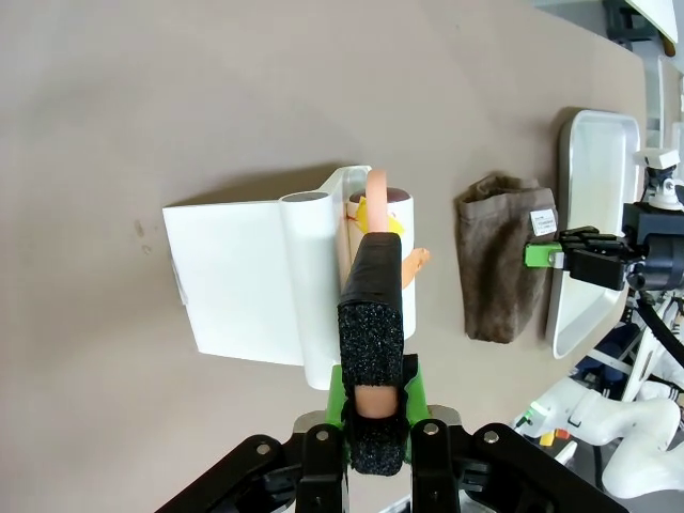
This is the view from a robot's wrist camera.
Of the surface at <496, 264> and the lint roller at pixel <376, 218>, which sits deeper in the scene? surface at <496, 264>
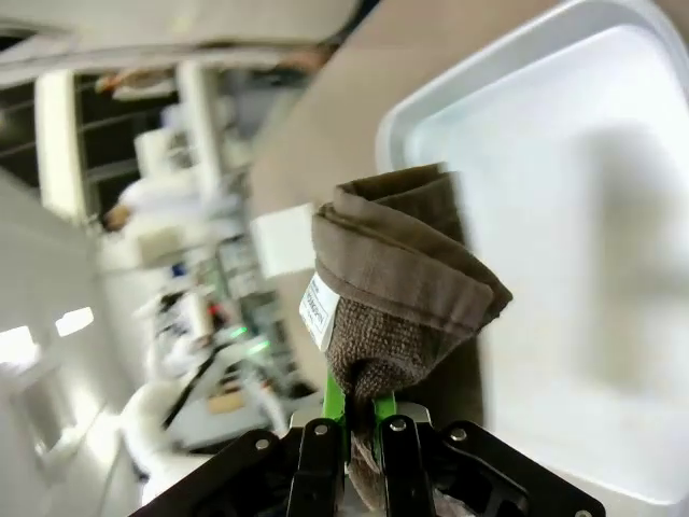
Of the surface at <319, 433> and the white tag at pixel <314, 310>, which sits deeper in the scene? white tag at pixel <314, 310>
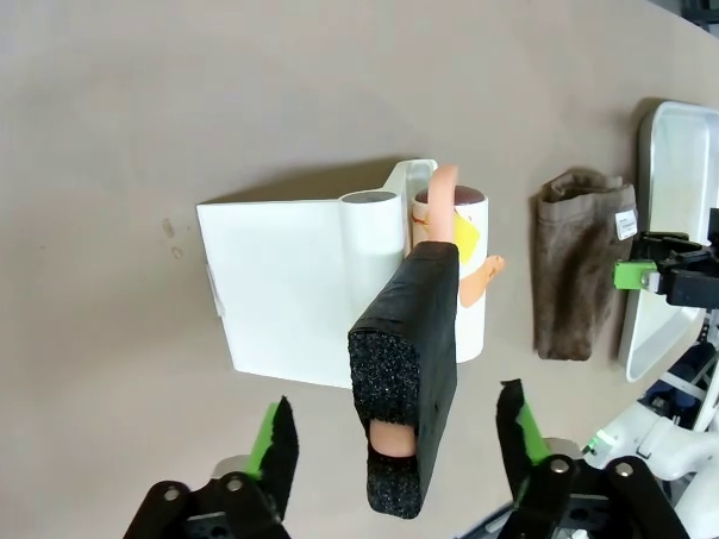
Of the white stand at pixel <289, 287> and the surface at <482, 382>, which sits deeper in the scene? surface at <482, 382>
